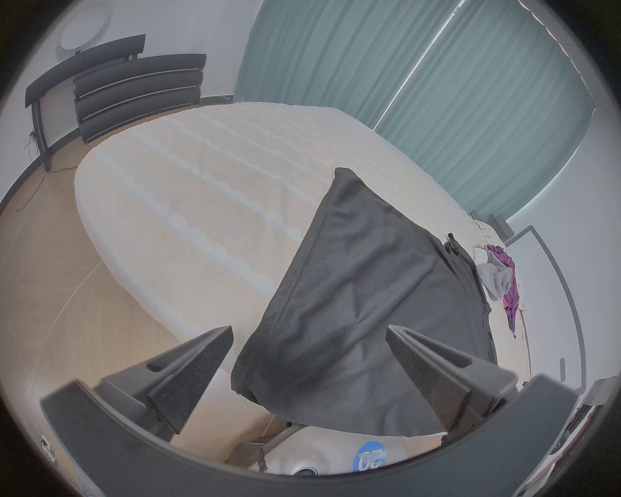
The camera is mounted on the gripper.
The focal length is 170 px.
Prompt: Point [271, 353] — depth?
(A) 5.0 inches
(B) 3.0 inches
(C) 1.8 inches
(D) 1.1 inches
Response: A

Prompt: How far into the scene is point [189, 138], counting from the camera?
(A) 34.2 inches
(B) 17.4 inches
(C) 8.9 inches
Response: C

Prompt: Point [394, 251] from point [355, 373], distance?
(A) 16.8 inches
(B) 7.8 inches
Response: B

Prompt: how far away is point [271, 353] from point [403, 121]
(A) 68.0 inches
(B) 315.8 inches
(C) 146.5 inches
(D) 31.5 inches
Response: A

Prompt: Guess how far point [451, 145] is from the lens.
(A) 19.3 inches
(B) 40.6 inches
Response: B

Prompt: Does point [394, 251] sit beyond the 20 inches mark from the camera?
(A) No
(B) Yes
Response: A

